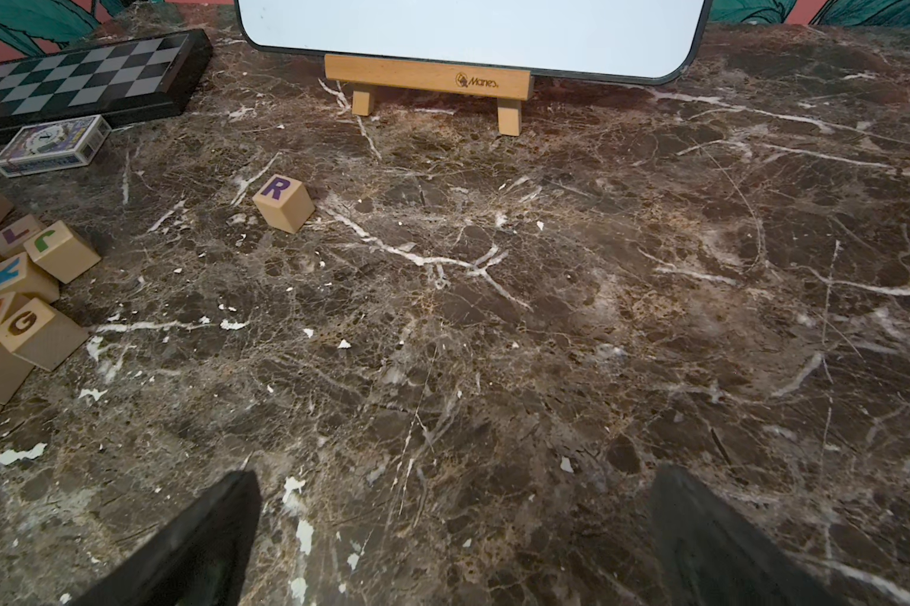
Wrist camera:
If someone meant to list the letter block at pixel 282,200 and the wooden easel from left to right but mistakenly went right to left, which would they name first, the letter block at pixel 282,200 or the wooden easel?
A. the letter block
B. the wooden easel
Answer: B
Scanning this photo from bottom to top, which do you reach first, the letter block at pixel 282,200 or the wooden easel?
A. the wooden easel
B. the letter block
Answer: B
If a sideways scanning beam hits the letter block at pixel 282,200 after the wooden easel, is it travelling toward the right or left?
A. right
B. left
Answer: B
If this image were a map with north pointing down, which of the wooden easel or the letter block at pixel 282,200 would lie further north?
A. the letter block
B. the wooden easel
Answer: A
